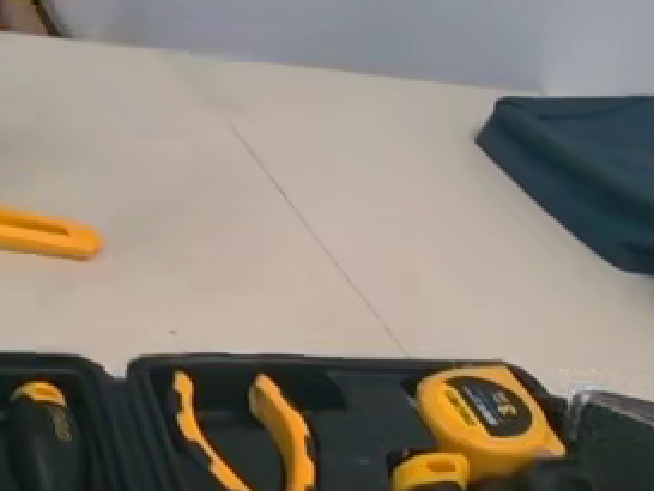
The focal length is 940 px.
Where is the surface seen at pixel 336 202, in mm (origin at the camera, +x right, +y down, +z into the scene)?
(4, -27, 614)

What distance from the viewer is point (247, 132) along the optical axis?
67.7 centimetres

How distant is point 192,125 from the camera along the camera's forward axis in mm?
663

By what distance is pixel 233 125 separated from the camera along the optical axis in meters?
0.68

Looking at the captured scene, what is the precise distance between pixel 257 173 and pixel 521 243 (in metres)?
0.18

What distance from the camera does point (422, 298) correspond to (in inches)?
20.94

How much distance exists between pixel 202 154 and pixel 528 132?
26.3 centimetres

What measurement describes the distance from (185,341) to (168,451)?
0.387 ft

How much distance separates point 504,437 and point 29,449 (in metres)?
0.18

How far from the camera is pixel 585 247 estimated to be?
0.66 meters

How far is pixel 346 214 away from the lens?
0.60 meters

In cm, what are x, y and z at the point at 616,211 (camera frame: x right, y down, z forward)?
(19.0, -2.1, 66.2)

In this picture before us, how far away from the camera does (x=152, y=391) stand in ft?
1.11

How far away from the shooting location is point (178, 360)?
35.9 centimetres

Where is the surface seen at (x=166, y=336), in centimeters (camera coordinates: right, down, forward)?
(-7.4, 4.1, 42.4)

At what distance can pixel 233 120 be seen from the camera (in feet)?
2.26
